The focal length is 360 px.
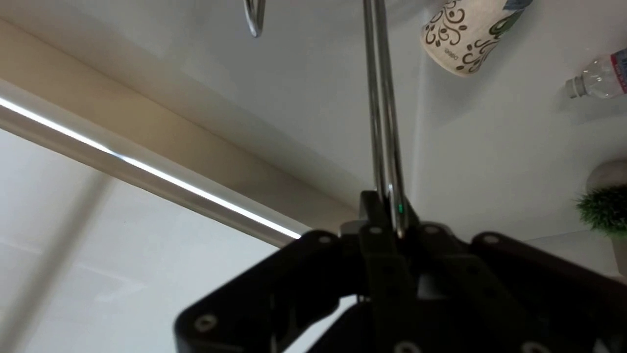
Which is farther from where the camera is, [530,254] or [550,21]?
[550,21]

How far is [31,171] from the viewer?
64.4 centimetres

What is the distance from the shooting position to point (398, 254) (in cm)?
10.9

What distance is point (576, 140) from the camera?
1.851 ft

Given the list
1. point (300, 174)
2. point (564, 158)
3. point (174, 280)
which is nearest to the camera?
point (564, 158)

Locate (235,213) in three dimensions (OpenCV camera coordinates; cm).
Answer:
(-18.5, 8.0, 82.9)

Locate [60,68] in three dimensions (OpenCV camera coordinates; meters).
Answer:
(-0.447, -0.192, 0.630)

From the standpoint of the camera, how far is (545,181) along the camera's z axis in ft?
2.17

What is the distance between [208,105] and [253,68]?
0.15 metres

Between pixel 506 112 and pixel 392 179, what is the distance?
0.48 metres

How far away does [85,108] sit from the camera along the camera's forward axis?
63.7 cm

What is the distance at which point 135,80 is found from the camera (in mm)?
667

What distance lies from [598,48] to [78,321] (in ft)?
2.89

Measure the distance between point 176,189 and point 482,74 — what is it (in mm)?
616

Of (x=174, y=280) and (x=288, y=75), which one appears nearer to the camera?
(x=288, y=75)

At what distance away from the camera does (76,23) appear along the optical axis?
0.58 m

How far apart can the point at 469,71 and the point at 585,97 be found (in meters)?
0.21

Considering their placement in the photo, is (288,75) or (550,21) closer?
(550,21)

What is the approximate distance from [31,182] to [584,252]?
3.623 feet

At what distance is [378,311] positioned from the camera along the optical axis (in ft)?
0.26

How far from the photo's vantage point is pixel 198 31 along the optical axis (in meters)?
0.55

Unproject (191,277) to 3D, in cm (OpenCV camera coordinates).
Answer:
(-25.9, 20.7, 74.9)

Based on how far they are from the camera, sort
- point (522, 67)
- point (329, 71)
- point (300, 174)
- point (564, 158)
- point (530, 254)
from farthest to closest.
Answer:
point (300, 174), point (564, 158), point (329, 71), point (522, 67), point (530, 254)
